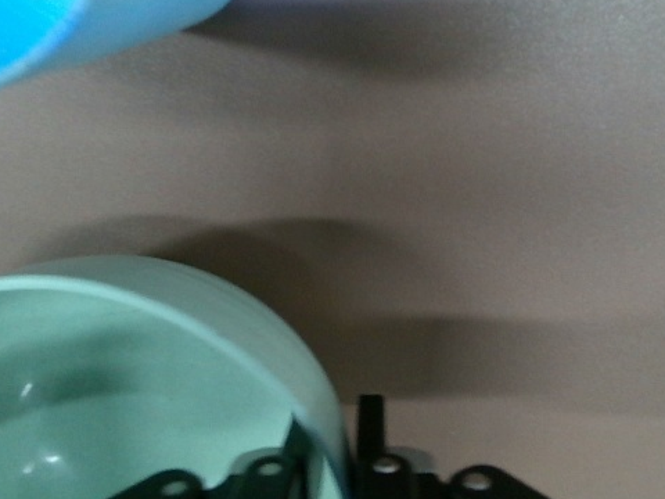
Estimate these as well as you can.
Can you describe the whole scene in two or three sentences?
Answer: A pale green, open container sits at the lower left, with the black fingers of a gripper at its rim. Part of a bright blue object shows in the top left corner. Both rest on a plain greyish-brown surface crossed by soft shadows.
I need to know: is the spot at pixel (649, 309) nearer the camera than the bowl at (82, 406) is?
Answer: yep
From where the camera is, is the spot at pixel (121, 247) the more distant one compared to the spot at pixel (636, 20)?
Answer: yep
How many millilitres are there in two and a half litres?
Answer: There are 2,500 millilitres in two and a half litres.
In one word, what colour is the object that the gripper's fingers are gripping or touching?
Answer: Green
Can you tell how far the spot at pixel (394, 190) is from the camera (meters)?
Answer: 0.160
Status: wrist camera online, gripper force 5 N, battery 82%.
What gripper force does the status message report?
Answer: 5 N
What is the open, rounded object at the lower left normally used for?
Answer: Holding food or drink
